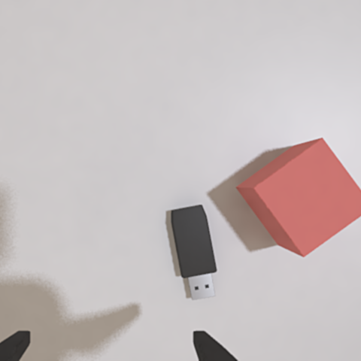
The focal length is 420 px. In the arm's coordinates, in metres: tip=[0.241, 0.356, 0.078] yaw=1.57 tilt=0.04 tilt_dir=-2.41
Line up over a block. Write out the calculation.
Block: pixel (304, 197)
Where the gripper would land: (121, 295)
Error right in the image ≈ 0.082 m
Error up in the image ≈ 0.052 m
Image right, in the arm's axes = (cos(yaw), sin(yaw)) = (cos(1.57), sin(1.57)) = (0.001, 1.000)
Image up, in the arm's axes = (-sin(yaw), cos(yaw)) = (-1.000, 0.001)
Move = error right × image right + error up × image up = 0.082 × (0.001, 1.000) + 0.052 × (-1.000, 0.001) = (-0.052, 0.082) m
New position = tip + move = (0.241, 0.356) + (-0.052, 0.082) = (0.189, 0.438) m
Length of the move = √((-0.052)² + 0.082²) = 0.097 m
Lined up before moving (within 0.02 m)? 0.097 ≥ 0.02, so no
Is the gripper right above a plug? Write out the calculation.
Plug: pixel (194, 249)
Where the gripper would land: (121, 295)
Error right in the image ≈ 0.037 m
Error up in the image ≈ 0.024 m
Image right, in the arm's axes = (cos(yaw), sin(yaw)) = (cos(1.57), sin(1.57)) = (0.001, 1.000)
Image up, in the arm's axes = (-sin(yaw), cos(yaw)) = (-1.000, 0.001)
Move = error right × image right + error up × image up = 0.037 × (0.001, 1.000) + 0.024 × (-1.000, 0.001) = (-0.024, 0.037) m
New position = tip + move = (0.241, 0.356) + (-0.024, 0.037) = (0.217, 0.393) m
Length of the move = √((-0.024)² + 0.037²) = 0.044 m
Lined up (within 0.02 m)? 0.044 ≥ 0.02, so no
